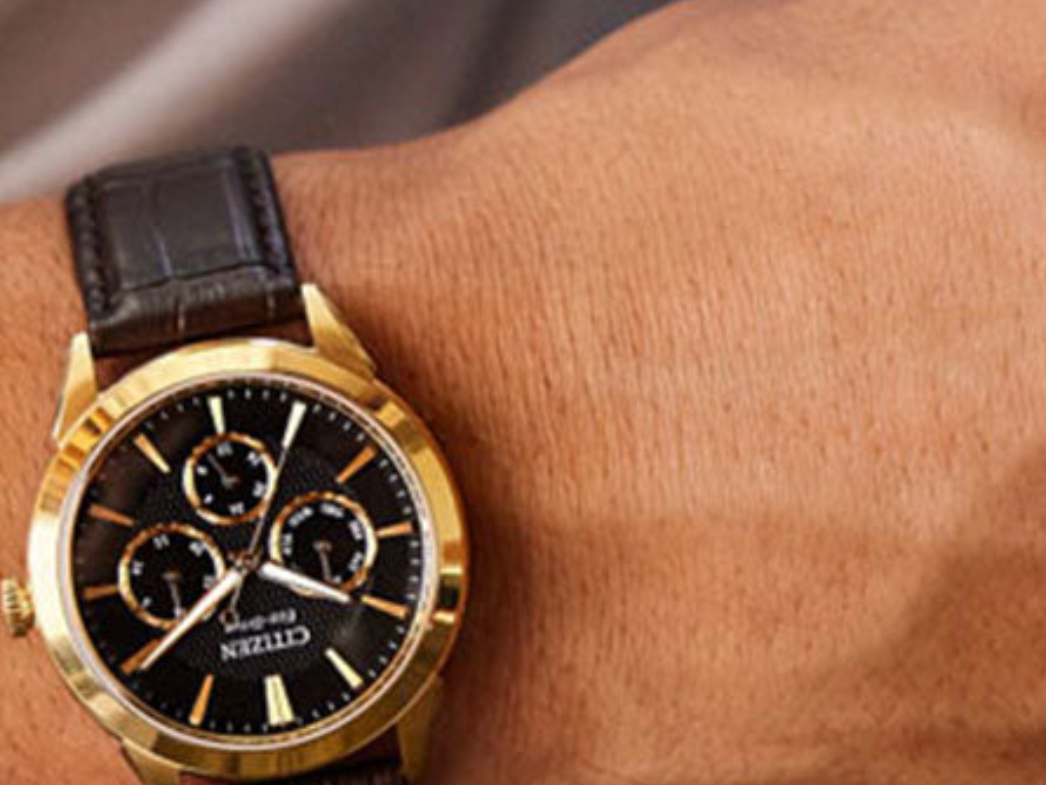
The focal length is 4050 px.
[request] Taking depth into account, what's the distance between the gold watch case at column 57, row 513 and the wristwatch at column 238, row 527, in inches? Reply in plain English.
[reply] In the real scene, the gold watch case at column 57, row 513 and the wristwatch at column 238, row 527 are separated by 0.7 inches, point to point.
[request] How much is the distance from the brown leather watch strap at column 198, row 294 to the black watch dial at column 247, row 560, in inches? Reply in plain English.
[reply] The estimated distance from the black watch dial at column 247, row 560 to the brown leather watch strap at column 198, row 294 is 1.0 inches.
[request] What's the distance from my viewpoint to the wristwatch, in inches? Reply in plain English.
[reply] The wristwatch has a depth from the camera of 14.7 inches.
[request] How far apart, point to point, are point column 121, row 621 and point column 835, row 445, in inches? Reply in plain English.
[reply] Going straight from point column 121, row 621 to point column 835, row 445 covers 2.7 inches.
